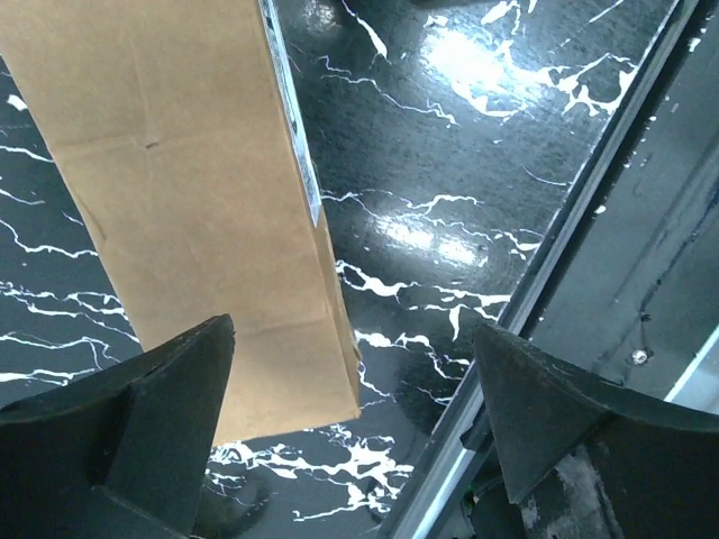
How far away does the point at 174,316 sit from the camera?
6.29 inches

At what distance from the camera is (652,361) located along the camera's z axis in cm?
28.2

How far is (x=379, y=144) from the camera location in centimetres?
21.0

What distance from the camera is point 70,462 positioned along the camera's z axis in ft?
0.212

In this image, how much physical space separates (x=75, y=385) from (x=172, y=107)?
8.5 cm

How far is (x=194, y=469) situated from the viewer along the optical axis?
0.378 ft

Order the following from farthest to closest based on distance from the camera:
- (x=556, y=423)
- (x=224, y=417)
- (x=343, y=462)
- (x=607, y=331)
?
(x=343, y=462)
(x=607, y=331)
(x=224, y=417)
(x=556, y=423)

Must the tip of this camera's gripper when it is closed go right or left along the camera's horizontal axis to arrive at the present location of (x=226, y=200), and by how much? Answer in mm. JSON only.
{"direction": "left", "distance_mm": 43}

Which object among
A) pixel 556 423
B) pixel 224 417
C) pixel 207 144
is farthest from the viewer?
pixel 224 417

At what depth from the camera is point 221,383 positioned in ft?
0.446

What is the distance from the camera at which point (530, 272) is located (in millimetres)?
251

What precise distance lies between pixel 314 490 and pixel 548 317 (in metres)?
0.194

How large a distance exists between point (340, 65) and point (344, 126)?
26 mm

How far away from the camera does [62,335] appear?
230 millimetres

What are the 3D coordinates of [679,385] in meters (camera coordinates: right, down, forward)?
(0.217, 0.077, 0.296)

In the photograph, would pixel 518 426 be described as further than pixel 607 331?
No

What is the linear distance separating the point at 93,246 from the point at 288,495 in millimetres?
203

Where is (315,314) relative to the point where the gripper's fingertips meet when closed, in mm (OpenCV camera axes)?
(-15, -4, 15)

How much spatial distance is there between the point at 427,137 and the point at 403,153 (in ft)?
0.044

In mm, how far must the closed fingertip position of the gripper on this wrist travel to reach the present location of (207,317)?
56

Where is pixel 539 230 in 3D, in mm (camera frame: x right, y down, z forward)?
(98, -24, 240)

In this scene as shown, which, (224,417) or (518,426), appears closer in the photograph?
(518,426)

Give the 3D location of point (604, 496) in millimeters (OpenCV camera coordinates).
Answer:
(41, 37, 72)

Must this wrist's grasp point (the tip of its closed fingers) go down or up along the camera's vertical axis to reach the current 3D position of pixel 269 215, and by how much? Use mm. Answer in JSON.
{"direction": "up", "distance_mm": 39}

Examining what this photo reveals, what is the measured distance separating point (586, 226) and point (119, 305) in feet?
0.841

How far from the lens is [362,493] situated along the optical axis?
0.306m
